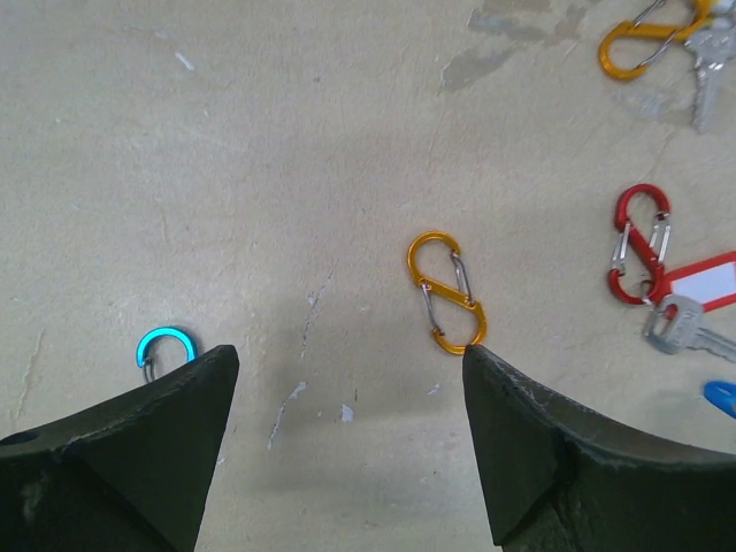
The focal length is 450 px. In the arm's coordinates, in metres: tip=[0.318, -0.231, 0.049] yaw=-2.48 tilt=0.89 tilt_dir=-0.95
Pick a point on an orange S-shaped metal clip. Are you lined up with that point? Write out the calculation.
Orange S-shaped metal clip: pixel (430, 286)
Going straight down, the gripper lands at: (348, 345)
Error right in the picture ≈ 0.033 m
Error up in the picture ≈ 0.023 m
Picture right, in the arm's axes = (cos(yaw), sin(yaw)) = (cos(-2.48), sin(-2.48)) = (-0.789, -0.614)
Picture up, in the arm's axes = (-sin(yaw), cos(yaw)) = (0.614, -0.789)
Move = error right × picture right + error up × picture up = 0.033 × (-0.789, -0.614) + 0.023 × (0.614, -0.789) = (-0.012, -0.038) m
Target = tip + move = (0.318, -0.231) + (-0.012, -0.038) = (0.306, -0.269) m
Distance to move = √((-0.012)² + (-0.038)²) = 0.040 m
Lined up (within 0.02 m)? 0.040 ≥ 0.02, so no
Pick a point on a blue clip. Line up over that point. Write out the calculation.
Blue clip: pixel (717, 393)
Going straight down, the gripper lands at: (348, 345)
Error right in the picture ≈ 0.159 m
Error up in the picture ≈ -0.022 m
Picture right, in the arm's axes = (cos(yaw), sin(yaw)) = (cos(-2.48), sin(-2.48)) = (-0.789, -0.614)
Picture up, in the arm's axes = (-sin(yaw), cos(yaw)) = (0.614, -0.789)
Move = error right × picture right + error up × picture up = 0.159 × (-0.789, -0.614) + (-0.022) × (0.614, -0.789) = (-0.139, -0.080) m
Target = tip + move = (0.318, -0.231) + (-0.139, -0.080) = (0.179, -0.311) m
Distance to move = √((-0.139)² + (-0.080)²) = 0.160 m
Lined up to begin with (within 0.02 m)? 0.160 ≥ 0.02, so no
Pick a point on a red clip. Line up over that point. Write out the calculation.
Red clip: pixel (652, 259)
Going straight down, the gripper lands at: (348, 345)
Error right in the picture ≈ 0.127 m
Error up in the picture ≈ 0.035 m
Picture right, in the arm's axes = (cos(yaw), sin(yaw)) = (cos(-2.48), sin(-2.48)) = (-0.789, -0.614)
Picture up, in the arm's axes = (-sin(yaw), cos(yaw)) = (0.614, -0.789)
Move = error right × picture right + error up × picture up = 0.127 × (-0.789, -0.614) + 0.035 × (0.614, -0.789) = (-0.079, -0.106) m
Target = tip + move = (0.318, -0.231) + (-0.079, -0.106) = (0.239, -0.337) m
Distance to move = √((-0.079)² + (-0.106)²) = 0.132 m
Lined up to begin with (within 0.02 m)? 0.132 ≥ 0.02, so no
